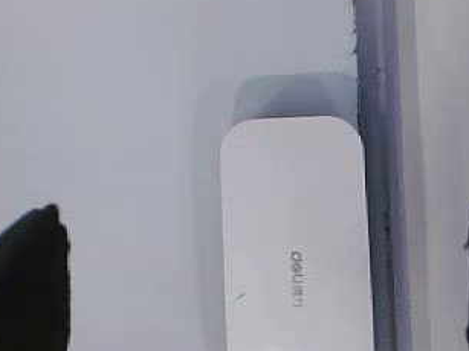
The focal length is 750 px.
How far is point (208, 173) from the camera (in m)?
0.35
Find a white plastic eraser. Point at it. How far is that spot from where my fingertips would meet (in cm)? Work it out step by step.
Where the fingertips would meet: at (266, 252), depth ≈ 12.1 cm
White plastic eraser: at (295, 218), depth ≈ 33.7 cm
Forward = object depth − fingertip depth = 33.7 − 12.1 = 21.6 cm
Right of the fingertips ≈ 1.1 cm
Down from the fingertips ≈ 3.0 cm
Total distance = √(forward² + right² + down²) = √(21.6² + 1.1² + 3.0²) = 21.8 cm
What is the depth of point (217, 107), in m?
0.35
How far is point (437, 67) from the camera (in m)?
0.35
